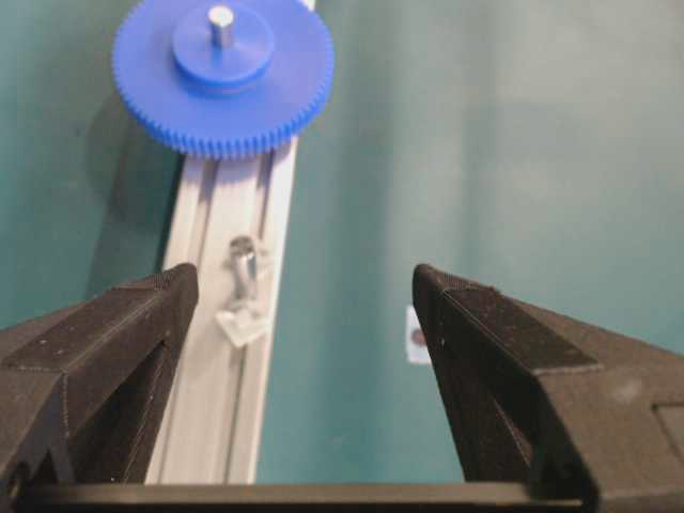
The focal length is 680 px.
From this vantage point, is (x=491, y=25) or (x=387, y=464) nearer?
(x=387, y=464)

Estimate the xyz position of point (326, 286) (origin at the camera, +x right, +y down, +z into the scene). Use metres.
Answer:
(-0.002, 0.020, 0.392)

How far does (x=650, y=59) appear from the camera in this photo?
1.630 ft

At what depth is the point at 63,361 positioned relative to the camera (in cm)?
9.9

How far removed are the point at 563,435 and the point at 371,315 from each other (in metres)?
0.295

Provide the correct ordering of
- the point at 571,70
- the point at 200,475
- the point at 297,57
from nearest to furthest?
the point at 200,475, the point at 297,57, the point at 571,70

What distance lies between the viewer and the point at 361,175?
0.429 metres

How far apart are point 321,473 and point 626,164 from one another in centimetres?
28.5

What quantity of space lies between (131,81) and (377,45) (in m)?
0.186

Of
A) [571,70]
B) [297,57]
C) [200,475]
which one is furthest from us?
[571,70]

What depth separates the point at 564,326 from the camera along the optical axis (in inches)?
4.56

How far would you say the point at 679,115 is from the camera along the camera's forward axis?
475mm

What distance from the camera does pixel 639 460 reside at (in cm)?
8.9

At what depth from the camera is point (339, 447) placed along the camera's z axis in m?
0.352

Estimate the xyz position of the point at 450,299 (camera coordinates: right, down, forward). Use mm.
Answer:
(24, 10, 135)

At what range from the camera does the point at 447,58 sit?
483mm

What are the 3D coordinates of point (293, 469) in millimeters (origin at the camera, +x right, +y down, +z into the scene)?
(-18, 111, 347)

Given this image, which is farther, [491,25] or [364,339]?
[491,25]

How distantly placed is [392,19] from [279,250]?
215mm

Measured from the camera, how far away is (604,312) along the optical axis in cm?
39.0

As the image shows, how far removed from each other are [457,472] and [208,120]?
9.04 inches

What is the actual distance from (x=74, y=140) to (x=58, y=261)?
0.088 m

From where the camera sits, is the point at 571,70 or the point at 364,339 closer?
the point at 364,339
